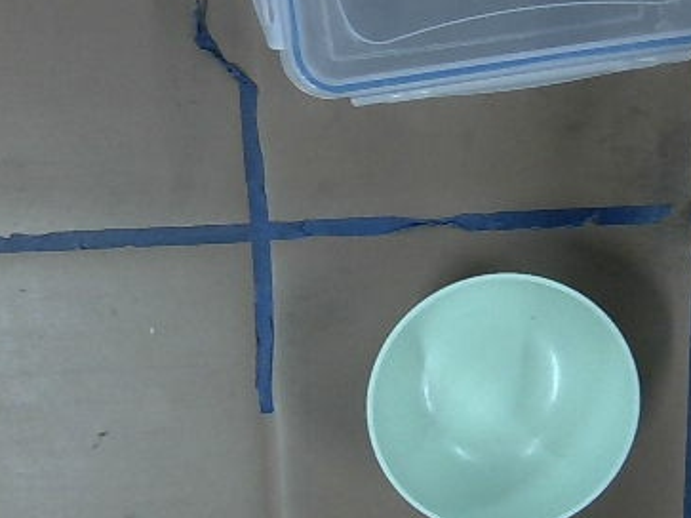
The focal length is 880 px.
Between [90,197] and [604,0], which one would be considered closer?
[604,0]

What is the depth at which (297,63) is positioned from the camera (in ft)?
1.235

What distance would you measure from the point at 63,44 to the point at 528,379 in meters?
0.292

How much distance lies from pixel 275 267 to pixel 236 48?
4.46 inches

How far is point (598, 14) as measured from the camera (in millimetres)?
425

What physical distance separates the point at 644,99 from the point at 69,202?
300mm

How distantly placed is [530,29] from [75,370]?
0.297 meters

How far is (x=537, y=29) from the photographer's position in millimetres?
429

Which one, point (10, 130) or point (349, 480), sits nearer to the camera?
point (10, 130)

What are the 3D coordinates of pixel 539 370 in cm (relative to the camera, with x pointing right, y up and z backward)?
(10.1, -5.8, -45.3)

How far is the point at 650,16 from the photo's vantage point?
15.96 inches

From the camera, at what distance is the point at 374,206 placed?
458mm

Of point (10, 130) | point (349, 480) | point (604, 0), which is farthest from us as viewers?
point (349, 480)

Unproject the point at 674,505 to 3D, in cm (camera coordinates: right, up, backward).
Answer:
(18.5, -13.9, -48.5)

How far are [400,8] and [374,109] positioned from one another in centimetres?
5.1

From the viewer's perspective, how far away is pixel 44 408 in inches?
19.11

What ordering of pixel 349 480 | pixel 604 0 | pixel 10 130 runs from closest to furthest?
pixel 604 0
pixel 10 130
pixel 349 480

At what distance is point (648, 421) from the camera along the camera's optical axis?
0.477 meters

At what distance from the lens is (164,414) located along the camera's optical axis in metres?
0.484

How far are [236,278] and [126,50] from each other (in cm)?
12.8

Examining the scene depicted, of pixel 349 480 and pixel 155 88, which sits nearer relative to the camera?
pixel 155 88

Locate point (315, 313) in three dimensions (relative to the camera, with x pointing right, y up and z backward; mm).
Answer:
(-16, -29, -471)

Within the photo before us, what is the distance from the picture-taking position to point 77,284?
47.1 centimetres
